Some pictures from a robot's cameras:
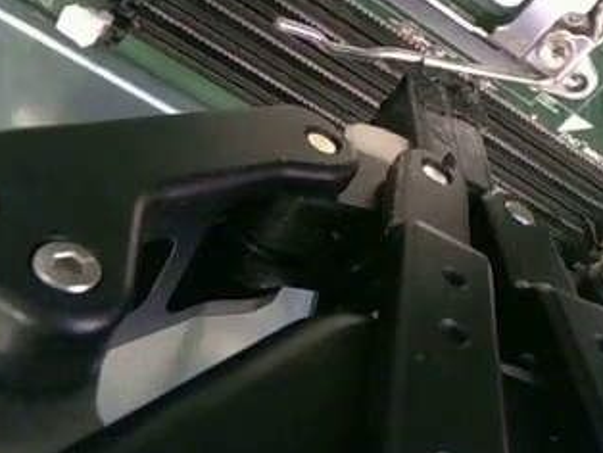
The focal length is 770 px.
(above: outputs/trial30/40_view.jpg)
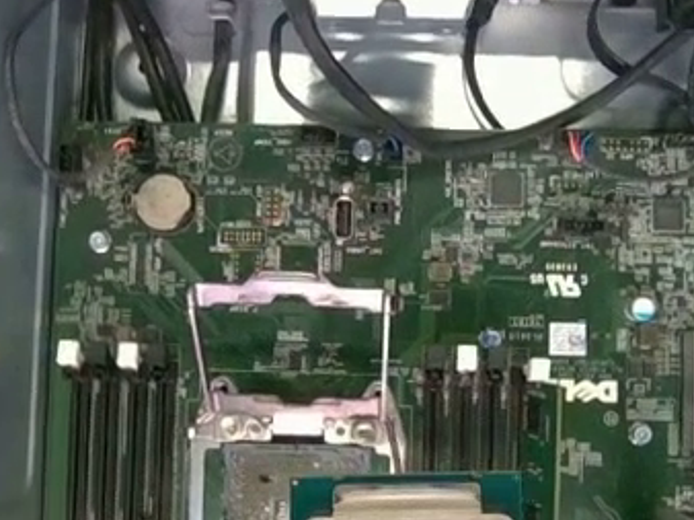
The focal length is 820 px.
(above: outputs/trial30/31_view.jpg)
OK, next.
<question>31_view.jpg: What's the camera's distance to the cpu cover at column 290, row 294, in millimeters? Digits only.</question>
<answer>291</answer>
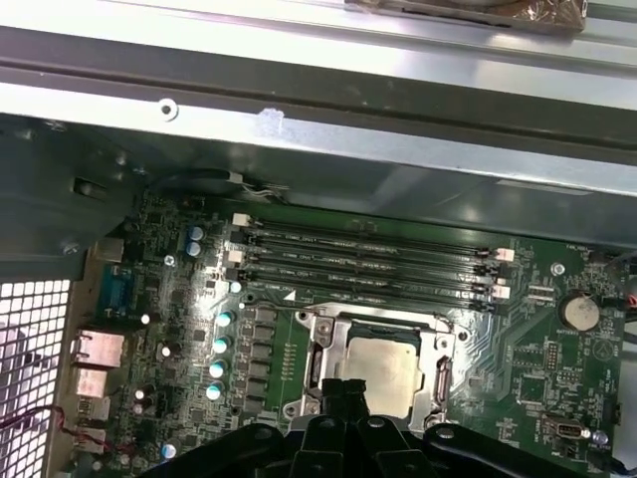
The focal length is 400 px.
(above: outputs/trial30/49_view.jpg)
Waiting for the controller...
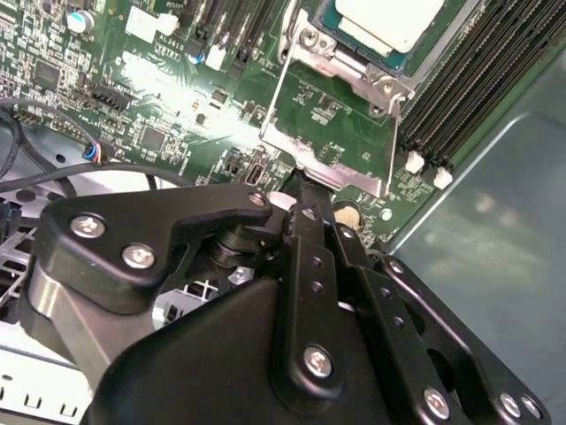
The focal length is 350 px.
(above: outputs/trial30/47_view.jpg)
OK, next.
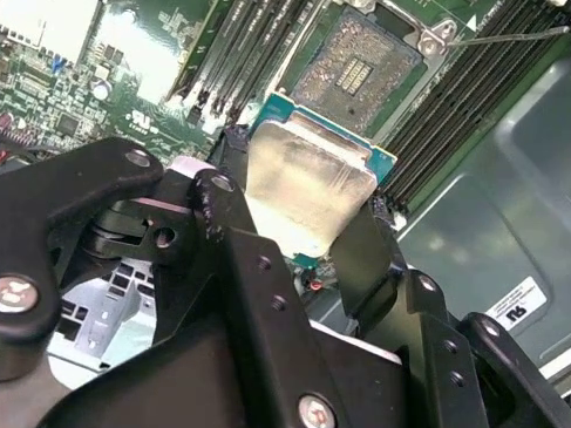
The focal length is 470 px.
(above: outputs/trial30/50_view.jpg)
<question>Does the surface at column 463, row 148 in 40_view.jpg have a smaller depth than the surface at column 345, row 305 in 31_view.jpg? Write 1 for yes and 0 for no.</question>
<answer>1</answer>
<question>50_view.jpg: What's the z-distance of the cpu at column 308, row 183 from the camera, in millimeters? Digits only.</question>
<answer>146</answer>
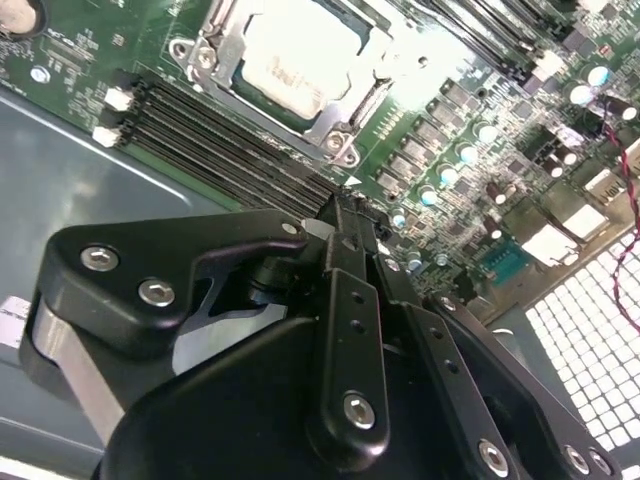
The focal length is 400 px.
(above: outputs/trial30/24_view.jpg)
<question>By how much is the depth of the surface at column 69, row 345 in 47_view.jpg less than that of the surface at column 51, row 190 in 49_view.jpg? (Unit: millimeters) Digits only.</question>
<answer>66</answer>
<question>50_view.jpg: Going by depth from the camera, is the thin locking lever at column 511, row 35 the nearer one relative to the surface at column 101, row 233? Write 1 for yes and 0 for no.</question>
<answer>0</answer>
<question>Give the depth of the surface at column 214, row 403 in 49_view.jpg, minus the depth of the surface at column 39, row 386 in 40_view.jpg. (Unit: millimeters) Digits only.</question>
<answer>156</answer>
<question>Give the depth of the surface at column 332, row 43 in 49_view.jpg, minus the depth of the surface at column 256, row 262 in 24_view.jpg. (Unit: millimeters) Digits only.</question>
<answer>162</answer>
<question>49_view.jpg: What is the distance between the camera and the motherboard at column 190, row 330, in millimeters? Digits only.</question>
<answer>230</answer>
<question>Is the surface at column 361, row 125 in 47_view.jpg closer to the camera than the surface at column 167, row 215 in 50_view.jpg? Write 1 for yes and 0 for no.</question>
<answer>0</answer>
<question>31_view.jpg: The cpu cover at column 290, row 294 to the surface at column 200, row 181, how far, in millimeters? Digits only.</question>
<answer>53</answer>
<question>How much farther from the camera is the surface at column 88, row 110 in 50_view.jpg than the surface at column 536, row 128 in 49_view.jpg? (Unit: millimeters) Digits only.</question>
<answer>189</answer>
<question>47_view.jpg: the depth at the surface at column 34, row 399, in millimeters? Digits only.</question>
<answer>191</answer>
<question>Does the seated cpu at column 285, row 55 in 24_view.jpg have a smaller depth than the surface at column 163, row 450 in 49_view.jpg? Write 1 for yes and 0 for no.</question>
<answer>1</answer>
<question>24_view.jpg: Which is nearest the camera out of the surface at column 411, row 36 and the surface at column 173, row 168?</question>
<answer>surface at column 411, row 36</answer>
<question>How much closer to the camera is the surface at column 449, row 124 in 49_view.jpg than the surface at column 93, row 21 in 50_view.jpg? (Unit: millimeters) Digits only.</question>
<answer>157</answer>
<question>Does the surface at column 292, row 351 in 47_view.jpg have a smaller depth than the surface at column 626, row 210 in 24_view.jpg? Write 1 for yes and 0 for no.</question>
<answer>1</answer>
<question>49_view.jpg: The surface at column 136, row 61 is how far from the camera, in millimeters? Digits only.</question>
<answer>85</answer>
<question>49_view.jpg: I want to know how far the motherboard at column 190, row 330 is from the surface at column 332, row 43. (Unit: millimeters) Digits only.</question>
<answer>207</answer>
